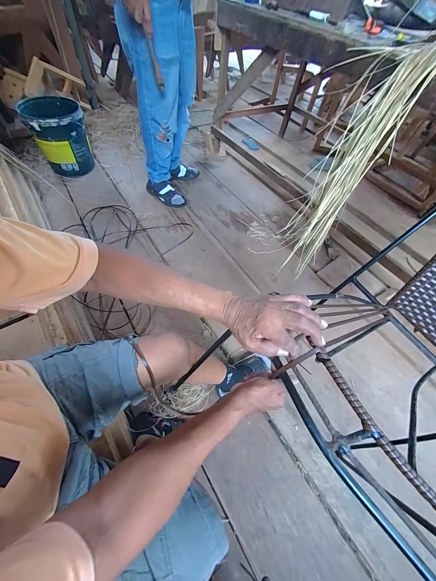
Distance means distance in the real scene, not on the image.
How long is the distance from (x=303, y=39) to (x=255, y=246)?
32.21 inches

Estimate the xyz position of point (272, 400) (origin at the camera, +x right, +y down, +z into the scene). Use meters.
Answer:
(0.091, 0.183, 0.372)

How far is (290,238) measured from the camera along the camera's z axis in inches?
47.06

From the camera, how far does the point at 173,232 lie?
124.1 cm

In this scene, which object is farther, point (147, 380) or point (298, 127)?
point (298, 127)

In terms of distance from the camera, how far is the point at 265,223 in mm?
1307

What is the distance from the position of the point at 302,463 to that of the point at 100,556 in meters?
0.74

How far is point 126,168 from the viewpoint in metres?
1.53

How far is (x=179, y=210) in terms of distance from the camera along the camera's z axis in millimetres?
1338

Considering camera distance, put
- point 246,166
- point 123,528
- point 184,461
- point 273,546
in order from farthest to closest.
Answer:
point 246,166 > point 273,546 > point 184,461 > point 123,528

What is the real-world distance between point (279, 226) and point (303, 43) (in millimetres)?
708

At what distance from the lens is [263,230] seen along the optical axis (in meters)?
1.27

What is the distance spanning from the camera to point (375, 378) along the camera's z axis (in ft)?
2.82

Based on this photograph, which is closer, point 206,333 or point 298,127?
point 206,333

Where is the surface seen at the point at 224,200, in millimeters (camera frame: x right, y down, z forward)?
(42, -572, 1413)

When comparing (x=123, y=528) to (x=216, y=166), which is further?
(x=216, y=166)

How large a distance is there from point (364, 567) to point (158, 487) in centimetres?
81.3

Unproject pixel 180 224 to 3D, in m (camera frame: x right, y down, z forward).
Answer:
(-0.211, -0.371, 1.259)

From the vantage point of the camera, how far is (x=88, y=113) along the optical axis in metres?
1.86

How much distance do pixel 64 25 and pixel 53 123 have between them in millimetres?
1391

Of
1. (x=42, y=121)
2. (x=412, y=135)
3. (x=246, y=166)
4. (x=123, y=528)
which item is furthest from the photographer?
(x=412, y=135)

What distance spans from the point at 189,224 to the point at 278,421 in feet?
3.37

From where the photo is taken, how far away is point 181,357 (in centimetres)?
51.5
